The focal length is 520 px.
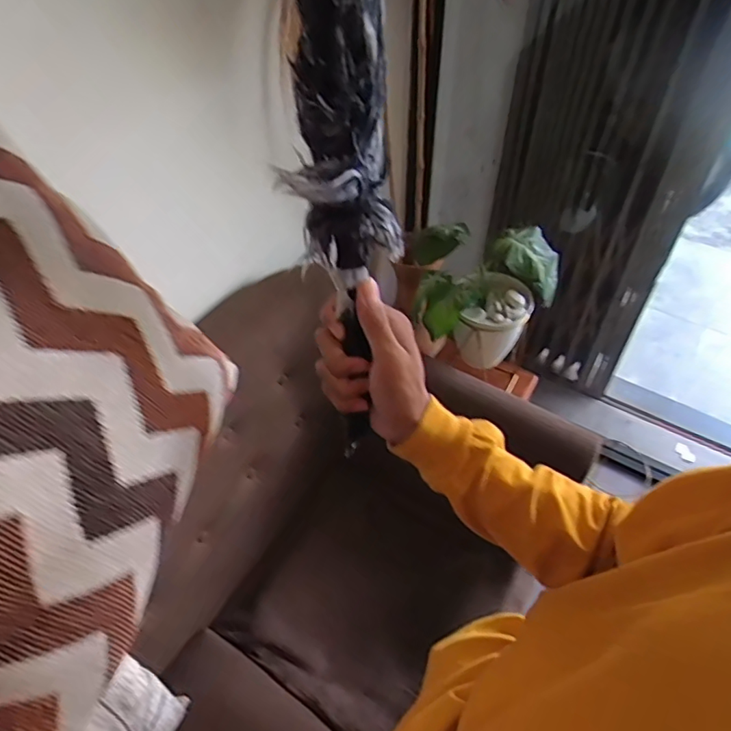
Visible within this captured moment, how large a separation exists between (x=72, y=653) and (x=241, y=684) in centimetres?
82.9

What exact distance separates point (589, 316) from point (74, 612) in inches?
66.28

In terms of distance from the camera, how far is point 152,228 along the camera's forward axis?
1.069 m

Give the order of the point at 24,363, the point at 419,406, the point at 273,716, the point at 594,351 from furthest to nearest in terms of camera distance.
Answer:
the point at 594,351
the point at 273,716
the point at 419,406
the point at 24,363

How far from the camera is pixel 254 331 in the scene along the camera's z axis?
104.1cm

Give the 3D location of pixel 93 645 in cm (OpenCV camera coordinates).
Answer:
(-15.1, 15.6, 29.1)

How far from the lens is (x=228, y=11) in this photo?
30.68 inches

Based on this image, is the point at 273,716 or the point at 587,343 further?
the point at 587,343

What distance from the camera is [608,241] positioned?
4.571 ft

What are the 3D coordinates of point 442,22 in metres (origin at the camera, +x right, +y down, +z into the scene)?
(0.183, -0.814, 1.243)

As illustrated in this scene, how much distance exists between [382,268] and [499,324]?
1.562 feet

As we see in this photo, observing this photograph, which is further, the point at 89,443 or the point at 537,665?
the point at 537,665

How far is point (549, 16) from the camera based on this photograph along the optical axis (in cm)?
128.9

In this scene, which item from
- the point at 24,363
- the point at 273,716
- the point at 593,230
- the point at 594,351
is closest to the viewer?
the point at 24,363

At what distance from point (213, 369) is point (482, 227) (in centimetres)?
140.8

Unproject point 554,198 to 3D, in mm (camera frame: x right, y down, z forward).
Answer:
(498, -442, 1383)

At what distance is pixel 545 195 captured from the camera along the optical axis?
1382 millimetres

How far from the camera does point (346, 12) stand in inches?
11.13

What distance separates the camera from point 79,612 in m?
0.282

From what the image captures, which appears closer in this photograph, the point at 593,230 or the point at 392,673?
the point at 392,673

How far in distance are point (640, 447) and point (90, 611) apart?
1.766 metres

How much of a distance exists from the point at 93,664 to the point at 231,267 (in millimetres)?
925

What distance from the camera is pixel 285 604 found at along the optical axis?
109.3 centimetres
